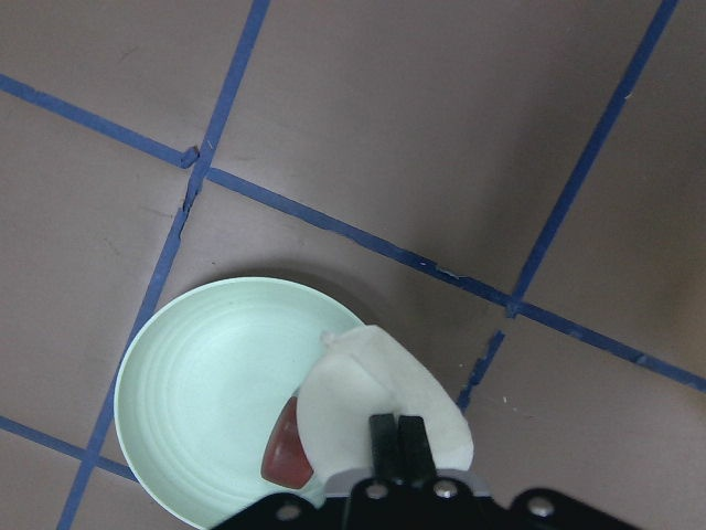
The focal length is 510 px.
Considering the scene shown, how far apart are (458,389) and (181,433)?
20.8 cm

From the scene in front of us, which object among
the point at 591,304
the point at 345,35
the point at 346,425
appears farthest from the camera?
the point at 591,304

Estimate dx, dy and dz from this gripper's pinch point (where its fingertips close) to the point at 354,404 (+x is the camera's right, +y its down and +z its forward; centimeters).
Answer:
(-1.3, -1.1, 1.2)

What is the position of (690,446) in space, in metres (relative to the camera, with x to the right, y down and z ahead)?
(0.255, 0.137, 0.389)

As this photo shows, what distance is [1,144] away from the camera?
1.137 feet

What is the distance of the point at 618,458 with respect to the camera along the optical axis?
391 mm

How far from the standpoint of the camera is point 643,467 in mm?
392

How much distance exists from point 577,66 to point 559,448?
0.28 meters

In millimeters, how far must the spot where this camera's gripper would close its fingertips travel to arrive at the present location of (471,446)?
33

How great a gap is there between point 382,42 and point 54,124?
0.23m

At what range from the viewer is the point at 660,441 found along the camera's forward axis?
388mm

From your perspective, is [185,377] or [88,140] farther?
[185,377]

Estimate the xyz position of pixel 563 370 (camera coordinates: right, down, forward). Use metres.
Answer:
(0.153, 0.076, 0.377)

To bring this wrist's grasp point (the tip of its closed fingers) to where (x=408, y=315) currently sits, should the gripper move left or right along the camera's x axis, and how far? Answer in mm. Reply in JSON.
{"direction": "right", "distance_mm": 26}

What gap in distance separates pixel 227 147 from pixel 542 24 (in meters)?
0.22

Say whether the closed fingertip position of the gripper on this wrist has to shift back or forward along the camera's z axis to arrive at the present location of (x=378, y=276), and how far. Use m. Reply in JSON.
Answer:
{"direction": "forward", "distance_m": 0.204}

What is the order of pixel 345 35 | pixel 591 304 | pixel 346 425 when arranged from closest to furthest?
pixel 346 425 → pixel 345 35 → pixel 591 304

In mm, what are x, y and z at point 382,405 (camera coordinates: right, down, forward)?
(9, 46, 170)

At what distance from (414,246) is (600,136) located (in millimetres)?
145

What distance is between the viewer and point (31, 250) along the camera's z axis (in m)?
0.36

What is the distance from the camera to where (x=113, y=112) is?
1.122ft

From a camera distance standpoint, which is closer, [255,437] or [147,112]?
[147,112]

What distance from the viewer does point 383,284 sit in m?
0.36

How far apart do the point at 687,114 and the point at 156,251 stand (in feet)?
1.23

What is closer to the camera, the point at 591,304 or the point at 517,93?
the point at 517,93

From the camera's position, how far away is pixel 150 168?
34.9cm

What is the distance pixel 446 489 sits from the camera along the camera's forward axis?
11.3 centimetres
